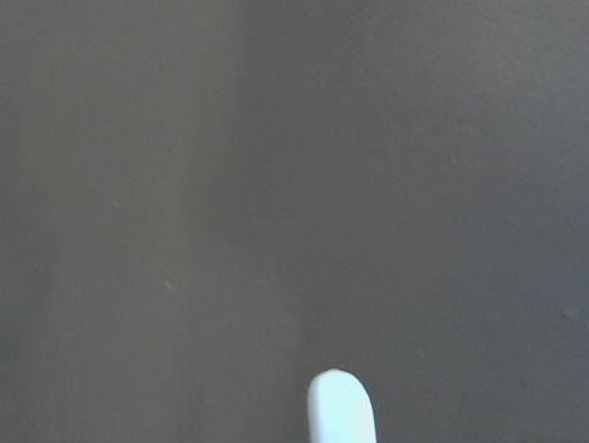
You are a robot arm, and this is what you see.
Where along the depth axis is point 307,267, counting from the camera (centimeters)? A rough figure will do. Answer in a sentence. In this image, the depth of point 307,267 is roughly 30 centimeters.
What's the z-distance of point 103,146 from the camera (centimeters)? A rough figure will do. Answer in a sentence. Point 103,146 lies at roughly 33 centimeters from the camera.
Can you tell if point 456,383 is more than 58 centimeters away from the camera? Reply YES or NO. NO
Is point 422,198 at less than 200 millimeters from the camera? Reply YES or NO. NO
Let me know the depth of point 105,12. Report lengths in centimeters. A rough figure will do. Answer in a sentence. In this image, the depth of point 105,12 is roughly 34 centimeters.
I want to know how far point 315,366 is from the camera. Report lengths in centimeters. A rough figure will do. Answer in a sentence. Point 315,366 lies at roughly 29 centimeters from the camera.
